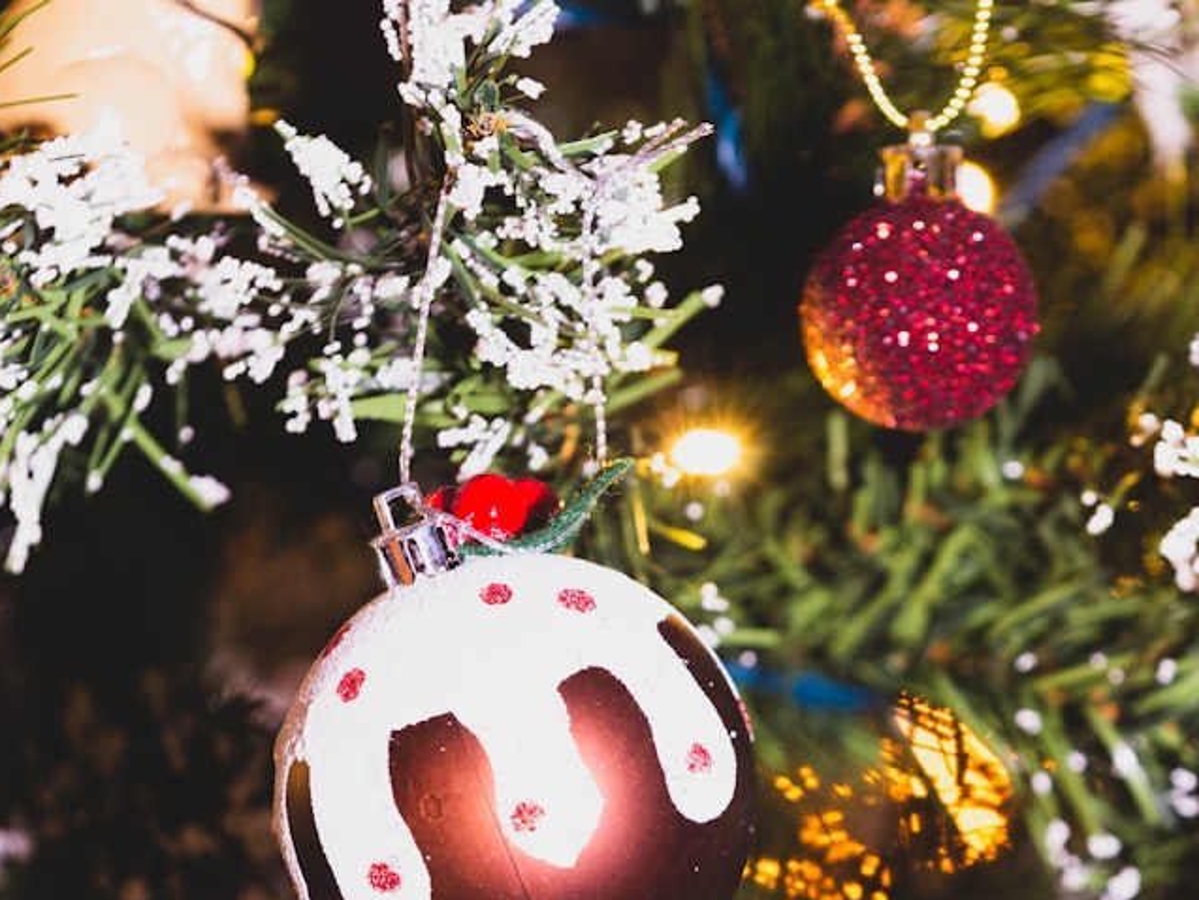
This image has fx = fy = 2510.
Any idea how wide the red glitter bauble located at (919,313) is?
Just about 43 mm.
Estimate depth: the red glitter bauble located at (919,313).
About 448 mm from the camera.
